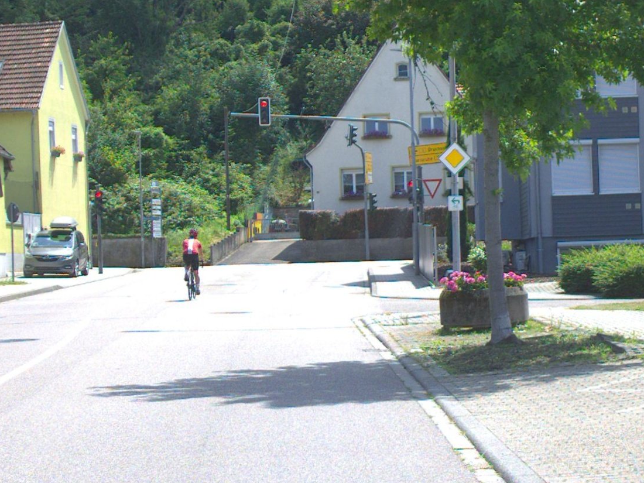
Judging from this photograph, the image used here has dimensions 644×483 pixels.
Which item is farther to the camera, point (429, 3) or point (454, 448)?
point (429, 3)

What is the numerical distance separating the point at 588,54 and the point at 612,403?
6.55m

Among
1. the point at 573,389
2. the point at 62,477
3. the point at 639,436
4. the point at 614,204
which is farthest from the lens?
the point at 614,204

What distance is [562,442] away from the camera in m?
13.9

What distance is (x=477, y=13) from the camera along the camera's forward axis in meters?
21.3

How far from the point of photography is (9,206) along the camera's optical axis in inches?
2625

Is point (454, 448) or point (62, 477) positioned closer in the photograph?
point (62, 477)

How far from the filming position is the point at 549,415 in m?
15.7

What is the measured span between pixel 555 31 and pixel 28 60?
5761 centimetres

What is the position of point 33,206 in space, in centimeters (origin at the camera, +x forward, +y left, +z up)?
(6182, 892, 108)

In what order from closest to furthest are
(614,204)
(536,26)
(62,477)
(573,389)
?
(62,477) → (573,389) → (536,26) → (614,204)

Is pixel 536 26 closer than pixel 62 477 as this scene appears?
No

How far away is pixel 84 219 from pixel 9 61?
9.86 m

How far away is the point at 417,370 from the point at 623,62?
4918mm

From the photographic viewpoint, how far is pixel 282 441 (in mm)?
14465

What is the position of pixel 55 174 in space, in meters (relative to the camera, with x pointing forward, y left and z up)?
(74.61, 9.92, 2.49)

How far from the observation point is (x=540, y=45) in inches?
820

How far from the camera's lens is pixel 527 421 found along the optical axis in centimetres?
1539

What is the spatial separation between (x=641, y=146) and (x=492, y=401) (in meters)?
38.9

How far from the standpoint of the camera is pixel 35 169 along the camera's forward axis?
7477cm

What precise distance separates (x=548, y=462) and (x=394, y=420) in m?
3.40

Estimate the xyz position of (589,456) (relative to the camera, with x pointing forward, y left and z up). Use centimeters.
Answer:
(1297, -173, -138)

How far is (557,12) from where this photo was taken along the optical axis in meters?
20.8
